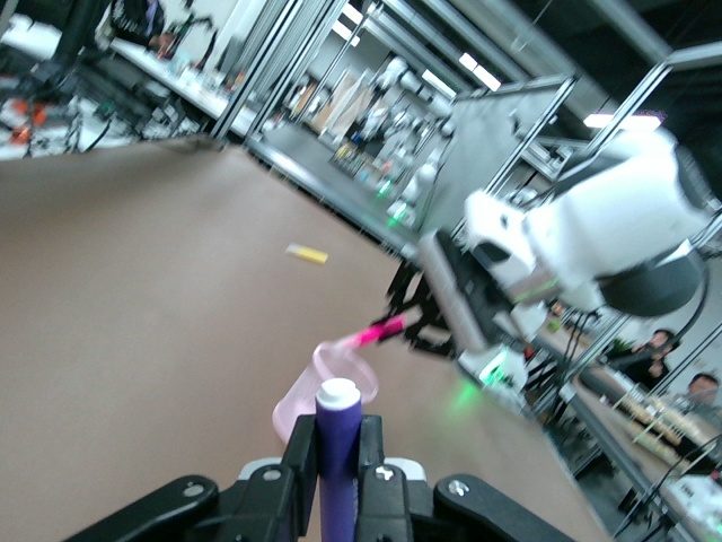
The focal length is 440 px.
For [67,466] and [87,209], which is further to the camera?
[87,209]

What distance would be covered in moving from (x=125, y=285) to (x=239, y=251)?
0.336 m

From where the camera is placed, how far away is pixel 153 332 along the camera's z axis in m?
0.516

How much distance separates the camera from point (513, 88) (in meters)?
2.806

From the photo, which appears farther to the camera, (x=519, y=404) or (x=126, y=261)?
(x=519, y=404)

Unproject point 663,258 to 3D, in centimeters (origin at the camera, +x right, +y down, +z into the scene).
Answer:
(23.4, -1.4, 33.9)

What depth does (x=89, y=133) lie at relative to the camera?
888 millimetres

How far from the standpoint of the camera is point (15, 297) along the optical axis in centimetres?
43.2

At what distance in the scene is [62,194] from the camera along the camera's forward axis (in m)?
0.644

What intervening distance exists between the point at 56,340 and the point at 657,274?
53.9cm

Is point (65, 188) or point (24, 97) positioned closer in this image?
point (65, 188)

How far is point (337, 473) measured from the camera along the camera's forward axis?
15.1 centimetres

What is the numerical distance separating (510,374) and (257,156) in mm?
1581

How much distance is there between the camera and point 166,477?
372 millimetres

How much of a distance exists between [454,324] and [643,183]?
0.531 ft

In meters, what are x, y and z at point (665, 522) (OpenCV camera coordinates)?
(0.892, 0.731, 1.289)

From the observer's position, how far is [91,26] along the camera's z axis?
42.09 inches
